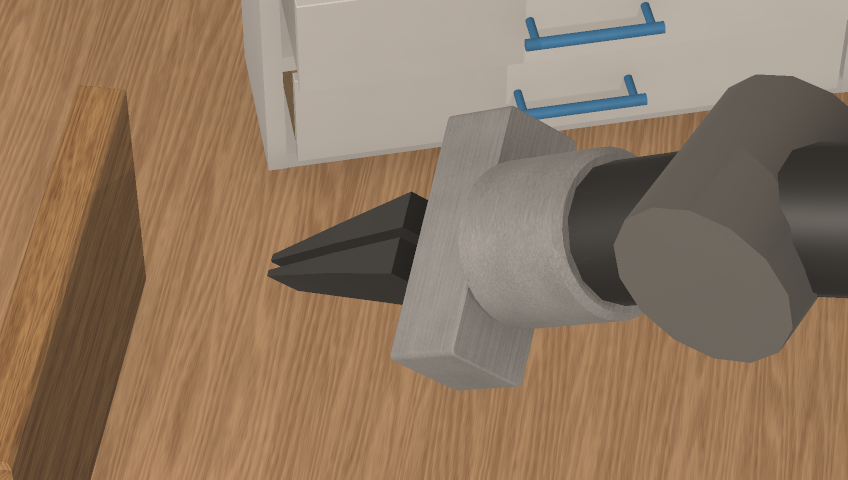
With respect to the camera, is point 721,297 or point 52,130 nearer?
point 721,297

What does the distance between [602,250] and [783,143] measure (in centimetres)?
8.7

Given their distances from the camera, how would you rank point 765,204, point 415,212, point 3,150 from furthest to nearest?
1. point 3,150
2. point 415,212
3. point 765,204

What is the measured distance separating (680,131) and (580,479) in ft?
1.384

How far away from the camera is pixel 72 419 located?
2.359 meters

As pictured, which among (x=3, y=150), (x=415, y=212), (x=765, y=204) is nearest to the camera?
(x=765, y=204)

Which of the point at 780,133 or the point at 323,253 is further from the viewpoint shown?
the point at 323,253

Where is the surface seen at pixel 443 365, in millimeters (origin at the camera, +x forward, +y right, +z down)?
(1172, 8, 50)

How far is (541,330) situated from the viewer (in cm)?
257.3

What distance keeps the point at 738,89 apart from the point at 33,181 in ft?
5.471

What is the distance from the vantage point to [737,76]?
270.9cm

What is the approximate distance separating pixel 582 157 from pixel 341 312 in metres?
1.465

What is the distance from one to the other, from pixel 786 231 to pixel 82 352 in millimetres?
1391

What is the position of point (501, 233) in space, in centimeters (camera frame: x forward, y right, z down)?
(113.9, 3.0, -0.3)

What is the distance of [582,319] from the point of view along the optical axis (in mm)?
1139

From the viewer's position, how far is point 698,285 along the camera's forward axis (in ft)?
3.489

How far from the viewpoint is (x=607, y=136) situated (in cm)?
273.1

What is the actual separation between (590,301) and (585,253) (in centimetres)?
2.2

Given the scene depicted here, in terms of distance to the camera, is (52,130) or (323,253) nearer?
(323,253)

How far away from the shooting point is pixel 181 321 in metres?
2.579

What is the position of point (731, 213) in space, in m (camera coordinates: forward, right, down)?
(1.038, 0.109, -0.009)

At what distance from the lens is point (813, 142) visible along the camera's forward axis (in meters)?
1.064

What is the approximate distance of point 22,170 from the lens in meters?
2.701
